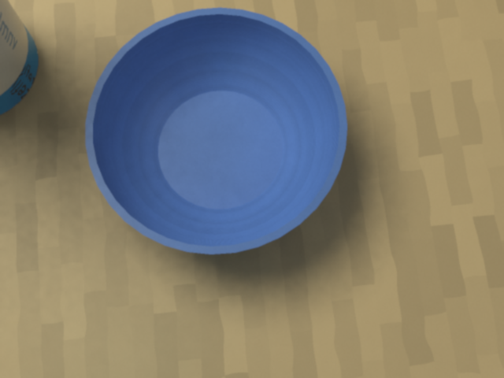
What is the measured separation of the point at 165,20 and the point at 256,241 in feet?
0.325

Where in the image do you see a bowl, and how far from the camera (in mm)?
(216, 131), 317 mm

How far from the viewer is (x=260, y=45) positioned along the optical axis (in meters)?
0.309

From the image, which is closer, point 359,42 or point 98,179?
point 98,179

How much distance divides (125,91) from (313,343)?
0.423ft

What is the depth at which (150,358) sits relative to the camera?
29.5cm

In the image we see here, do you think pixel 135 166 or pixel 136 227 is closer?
pixel 136 227

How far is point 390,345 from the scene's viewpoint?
0.966 ft

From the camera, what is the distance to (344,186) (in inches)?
12.32

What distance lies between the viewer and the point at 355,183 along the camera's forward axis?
31.3 centimetres

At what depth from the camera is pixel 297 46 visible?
298mm

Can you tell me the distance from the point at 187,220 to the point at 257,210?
29 mm

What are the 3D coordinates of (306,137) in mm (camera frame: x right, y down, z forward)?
(23, -22, 307)

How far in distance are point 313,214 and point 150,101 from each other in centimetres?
8.5

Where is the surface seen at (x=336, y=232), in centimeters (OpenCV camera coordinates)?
(3.5, 1.8, 30.8)

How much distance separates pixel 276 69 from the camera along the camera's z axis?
31.2cm

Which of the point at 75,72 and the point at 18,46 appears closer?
the point at 18,46

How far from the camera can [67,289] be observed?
304 millimetres
